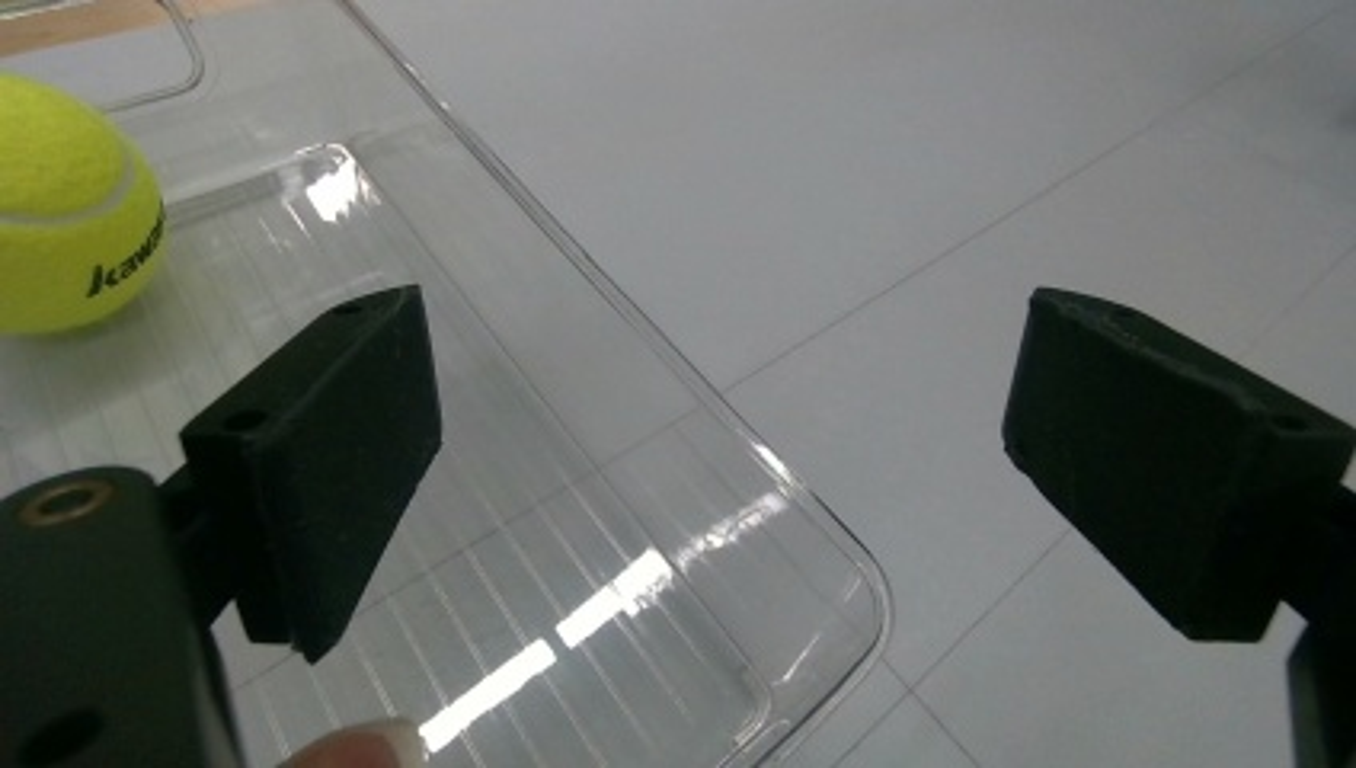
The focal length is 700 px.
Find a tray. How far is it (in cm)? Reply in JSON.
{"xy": [529, 481], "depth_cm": 18.4}
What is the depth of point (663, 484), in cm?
18.7
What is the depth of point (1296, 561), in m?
0.07
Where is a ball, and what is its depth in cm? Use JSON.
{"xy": [65, 203], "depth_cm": 16.9}
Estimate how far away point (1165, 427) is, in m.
0.07
